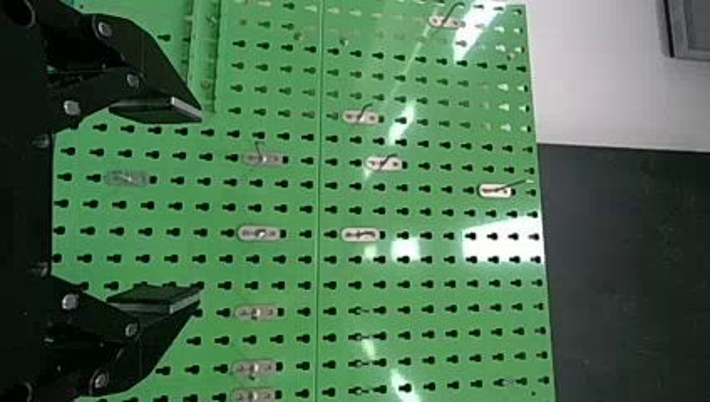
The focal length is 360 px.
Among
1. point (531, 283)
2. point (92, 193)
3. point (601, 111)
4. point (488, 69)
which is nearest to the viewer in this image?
point (92, 193)

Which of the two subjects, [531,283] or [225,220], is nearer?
[225,220]

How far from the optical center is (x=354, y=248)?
71.7 cm

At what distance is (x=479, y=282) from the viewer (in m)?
0.745

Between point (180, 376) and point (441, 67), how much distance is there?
812 millimetres

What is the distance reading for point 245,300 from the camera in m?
0.672

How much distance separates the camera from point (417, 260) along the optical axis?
732 mm

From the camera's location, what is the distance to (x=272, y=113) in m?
0.739

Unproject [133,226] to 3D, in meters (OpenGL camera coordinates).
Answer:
(-0.408, -0.043, -0.664)

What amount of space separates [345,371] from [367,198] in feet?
1.096

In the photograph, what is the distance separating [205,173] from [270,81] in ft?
0.758

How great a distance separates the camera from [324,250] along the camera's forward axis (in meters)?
0.708

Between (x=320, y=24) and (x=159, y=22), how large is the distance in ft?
1.078

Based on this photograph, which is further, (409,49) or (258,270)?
(409,49)

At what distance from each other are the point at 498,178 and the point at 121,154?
0.769m

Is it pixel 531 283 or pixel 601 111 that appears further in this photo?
pixel 601 111

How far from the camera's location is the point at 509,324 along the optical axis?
0.740m

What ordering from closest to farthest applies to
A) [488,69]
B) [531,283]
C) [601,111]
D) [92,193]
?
[92,193] < [531,283] < [488,69] < [601,111]

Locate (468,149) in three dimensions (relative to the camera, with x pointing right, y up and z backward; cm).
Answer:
(24.9, 11.7, -79.0)

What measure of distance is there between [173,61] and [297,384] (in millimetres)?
678

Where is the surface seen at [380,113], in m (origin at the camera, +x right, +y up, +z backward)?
(0.058, 0.194, -0.775)

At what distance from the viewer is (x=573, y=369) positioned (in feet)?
3.109

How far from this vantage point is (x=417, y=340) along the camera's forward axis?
0.707m
